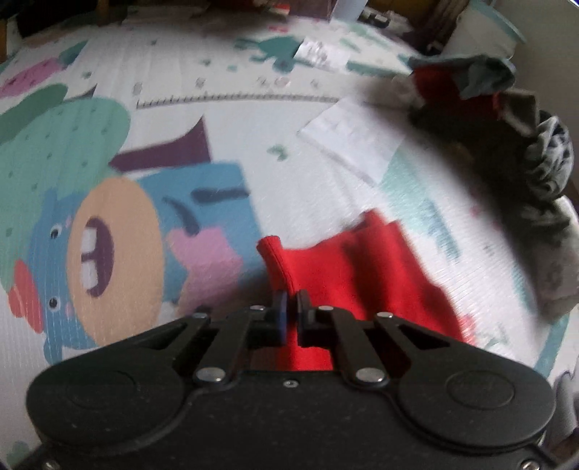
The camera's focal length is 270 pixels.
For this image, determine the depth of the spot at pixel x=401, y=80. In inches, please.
19.3
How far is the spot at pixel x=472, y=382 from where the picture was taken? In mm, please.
48
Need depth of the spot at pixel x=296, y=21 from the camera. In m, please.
0.633
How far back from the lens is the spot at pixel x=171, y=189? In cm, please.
25.2
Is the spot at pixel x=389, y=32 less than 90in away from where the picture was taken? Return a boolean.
True
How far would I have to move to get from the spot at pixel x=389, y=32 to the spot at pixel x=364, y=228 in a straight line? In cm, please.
122.8
